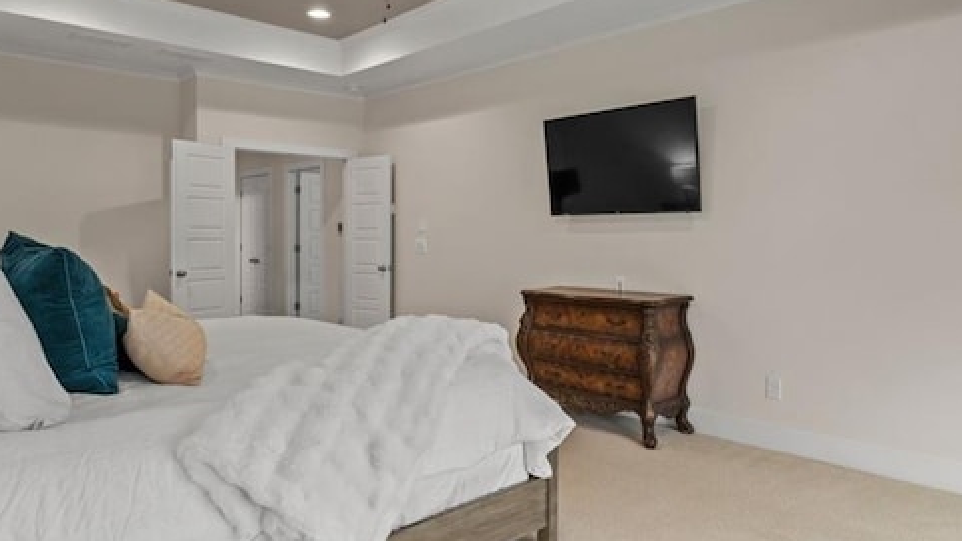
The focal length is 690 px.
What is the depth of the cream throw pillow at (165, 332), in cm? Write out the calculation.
Edge pixels: (153, 291), (154, 382)
Real size ≈ 29.6 cm
Size in the image = √((154 - 153)² + (382 - 291)²) = 91 px
Distance from the camera = focal length × real size / size in the image = 690 × 29.6 / 91 = 224.4 cm
